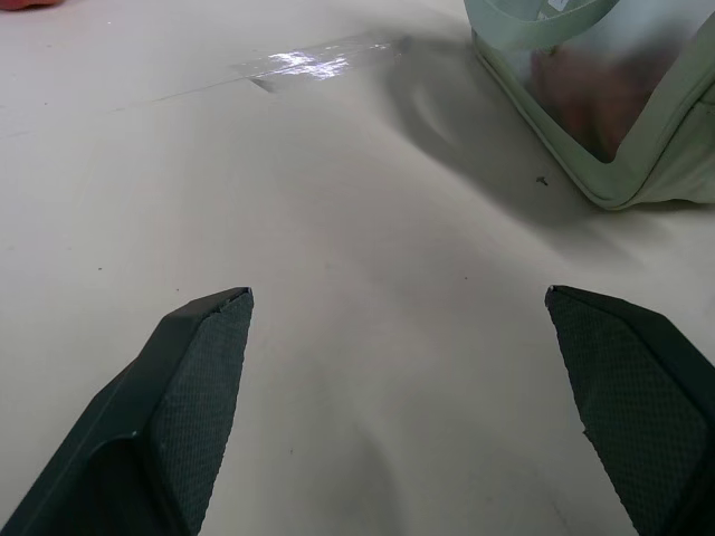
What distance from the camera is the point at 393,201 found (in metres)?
0.239

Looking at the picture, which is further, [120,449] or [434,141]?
[434,141]

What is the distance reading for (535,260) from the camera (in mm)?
215

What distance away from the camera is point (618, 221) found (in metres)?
0.241

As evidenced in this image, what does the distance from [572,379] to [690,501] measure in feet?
0.109

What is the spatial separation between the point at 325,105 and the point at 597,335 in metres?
0.264

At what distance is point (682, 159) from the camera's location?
18.8cm

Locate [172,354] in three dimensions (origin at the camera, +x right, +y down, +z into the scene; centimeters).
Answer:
(-2.8, 1.3, 6.7)

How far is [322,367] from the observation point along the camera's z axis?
6.26 inches

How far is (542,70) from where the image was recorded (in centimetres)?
26.0

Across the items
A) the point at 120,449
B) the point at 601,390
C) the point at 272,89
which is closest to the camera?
the point at 120,449

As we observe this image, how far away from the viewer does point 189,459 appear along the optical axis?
0.066 metres

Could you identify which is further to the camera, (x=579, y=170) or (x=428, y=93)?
(x=428, y=93)

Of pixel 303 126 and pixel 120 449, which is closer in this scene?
pixel 120 449

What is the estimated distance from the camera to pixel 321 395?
151mm

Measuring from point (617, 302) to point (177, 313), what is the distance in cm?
8.3

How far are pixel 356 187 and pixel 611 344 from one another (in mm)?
183

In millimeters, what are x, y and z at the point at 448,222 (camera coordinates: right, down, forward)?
(47, -25, 229)

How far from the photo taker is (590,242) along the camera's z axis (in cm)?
22.8

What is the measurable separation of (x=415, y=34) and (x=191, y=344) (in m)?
0.415

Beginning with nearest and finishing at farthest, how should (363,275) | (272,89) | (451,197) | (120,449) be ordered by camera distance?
(120,449)
(363,275)
(451,197)
(272,89)

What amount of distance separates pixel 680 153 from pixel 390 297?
13.8 centimetres

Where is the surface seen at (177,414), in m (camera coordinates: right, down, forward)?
(-0.026, 0.021, 0.063)
